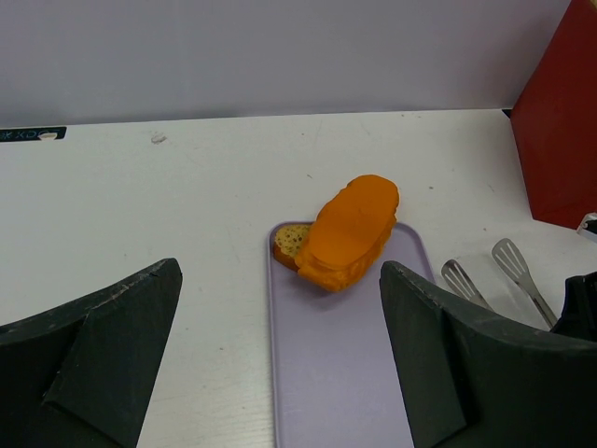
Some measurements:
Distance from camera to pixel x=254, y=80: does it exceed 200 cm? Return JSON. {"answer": false}
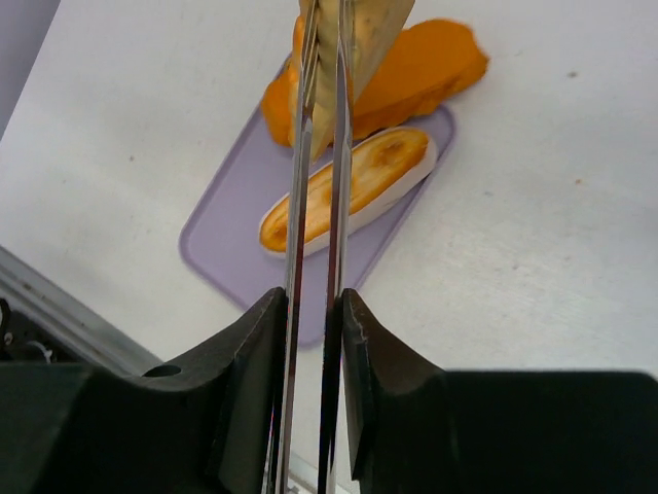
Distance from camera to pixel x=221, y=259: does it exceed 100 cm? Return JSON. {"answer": false}
